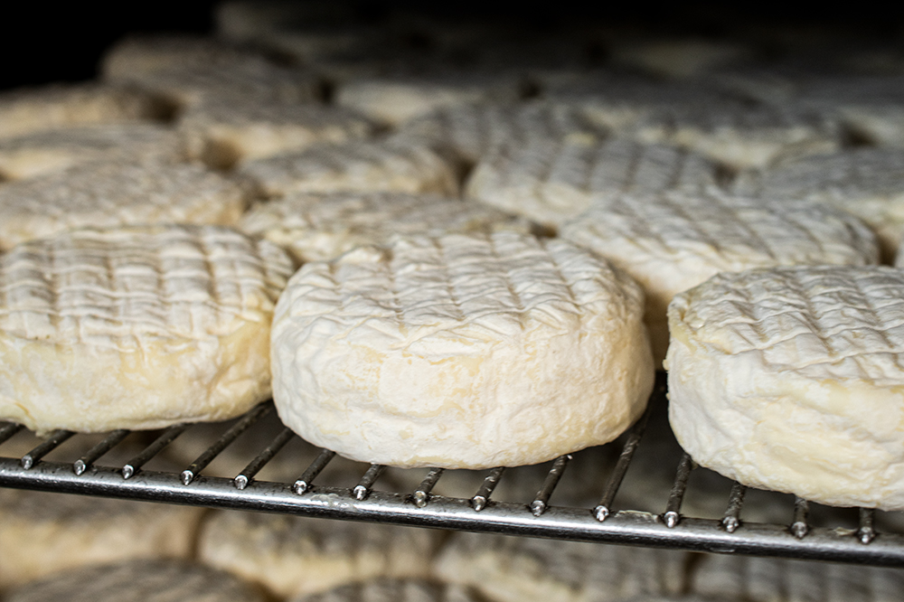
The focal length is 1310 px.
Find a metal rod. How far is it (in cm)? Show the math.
Position in the image: (621, 467)
Opposite edges: (597, 520), (649, 406)
Span in pixels = √((649 − 597)² + (520 − 406)²) = 125 px
Real span ≈ 3.4 cm
Distance = focal length × real span ÷ span in pixels = 1310 × 3.4 ÷ 125 = 35.6 cm
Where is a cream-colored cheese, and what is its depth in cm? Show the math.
Position in the image: (459, 351)
Opposite edges: (272, 356), (649, 351)
Span in pixels = √((649 − 272)² + (356 − 351)²) = 377 px
Real span ≈ 10.9 cm
Distance = focal length × real span ÷ span in pixels = 1310 × 10.9 ÷ 377 = 37.9 cm
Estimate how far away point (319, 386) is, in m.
0.378
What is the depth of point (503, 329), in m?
0.372
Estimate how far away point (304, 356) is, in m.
0.381
